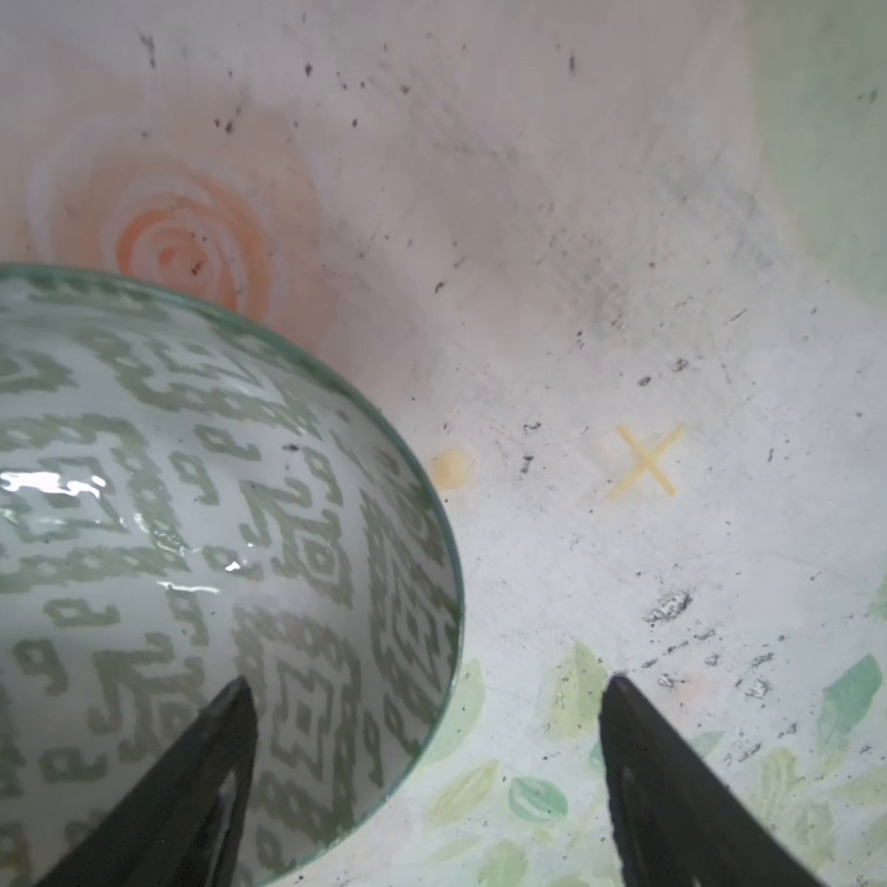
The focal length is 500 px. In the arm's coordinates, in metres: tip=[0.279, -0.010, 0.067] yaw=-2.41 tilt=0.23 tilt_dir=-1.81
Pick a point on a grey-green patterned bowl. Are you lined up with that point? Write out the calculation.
Grey-green patterned bowl: pixel (76, 506)
Spot straight below the gripper: (423, 702)
Offset right in the image ≈ -0.072 m
Offset up in the image ≈ 0.026 m
Image right, in the arm's axes = (cos(yaw), sin(yaw)) = (cos(-2.41), sin(-2.41)) = (-0.744, -0.668)
Image up, in the arm's axes = (-sin(yaw), cos(yaw)) = (0.668, -0.744)
Move = offset right × image right + offset up × image up = -0.072 × (-0.744, -0.668) + 0.026 × (0.668, -0.744) = (0.071, 0.029) m
New position = tip + move = (0.279, -0.010) + (0.071, 0.029) = (0.350, 0.019) m
Distance to move = √(0.071² + 0.029²) = 0.077 m
Lined up (within 0.02 m)? 0.077 ≥ 0.02, so no
